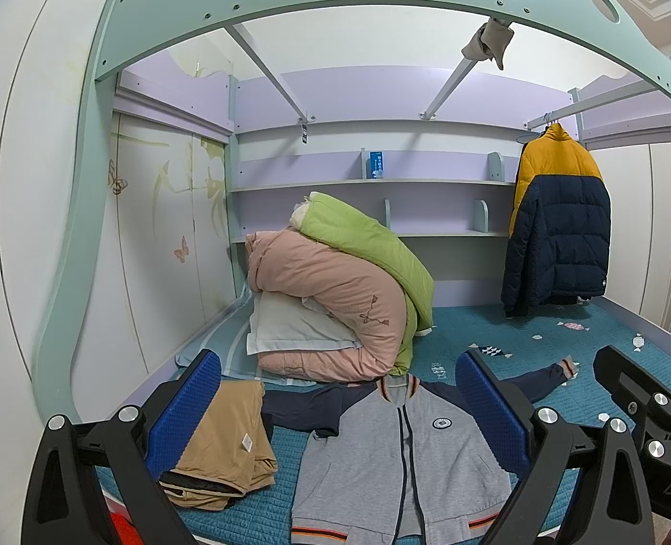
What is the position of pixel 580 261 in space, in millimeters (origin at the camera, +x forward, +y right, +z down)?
(983, 1085, -50)

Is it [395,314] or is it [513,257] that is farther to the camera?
[513,257]

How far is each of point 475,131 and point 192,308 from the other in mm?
1540

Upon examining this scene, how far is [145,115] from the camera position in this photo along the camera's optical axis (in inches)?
26.97

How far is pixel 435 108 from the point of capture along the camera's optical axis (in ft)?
3.557

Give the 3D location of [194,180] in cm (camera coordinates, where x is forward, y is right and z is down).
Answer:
(106.1, -57.2, -37.3)

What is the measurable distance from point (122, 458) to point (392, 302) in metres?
0.878

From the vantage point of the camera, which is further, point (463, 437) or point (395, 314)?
point (395, 314)

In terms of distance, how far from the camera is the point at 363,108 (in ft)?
4.152

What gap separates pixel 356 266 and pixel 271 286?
0.288 m

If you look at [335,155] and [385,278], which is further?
[335,155]

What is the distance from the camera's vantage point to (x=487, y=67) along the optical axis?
1134 millimetres

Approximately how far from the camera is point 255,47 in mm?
550

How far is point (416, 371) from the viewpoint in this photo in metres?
0.932

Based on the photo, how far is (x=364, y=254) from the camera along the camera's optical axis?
951 millimetres

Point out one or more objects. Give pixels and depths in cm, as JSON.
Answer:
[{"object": "white pillow", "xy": [289, 325], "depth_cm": 91.4}, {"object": "pink quilt", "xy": [329, 306], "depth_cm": 91.5}, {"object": "green quilt", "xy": [366, 244], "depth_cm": 98.6}, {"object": "puffy yellow-and-navy coat", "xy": [557, 219], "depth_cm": 97.5}, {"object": "grey zip jacket", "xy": [400, 460], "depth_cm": 56.0}, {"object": "beige cloth", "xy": [487, 41], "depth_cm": 44.0}]

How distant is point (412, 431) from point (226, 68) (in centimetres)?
168.0

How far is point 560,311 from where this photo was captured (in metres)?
1.213
